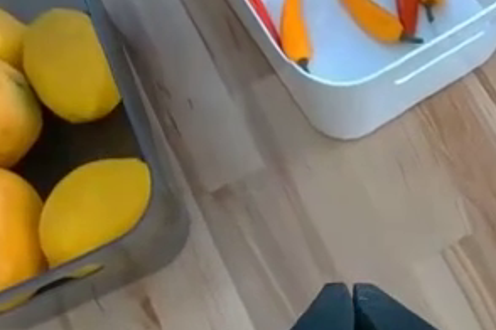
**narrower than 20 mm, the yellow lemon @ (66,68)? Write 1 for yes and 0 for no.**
0

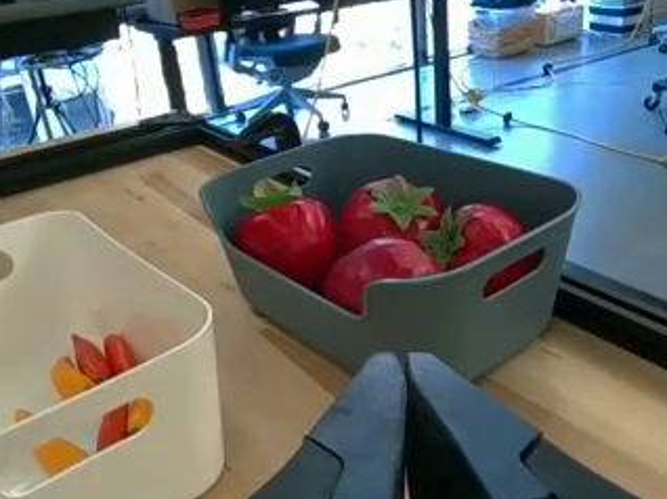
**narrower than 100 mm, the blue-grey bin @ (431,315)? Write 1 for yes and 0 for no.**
0

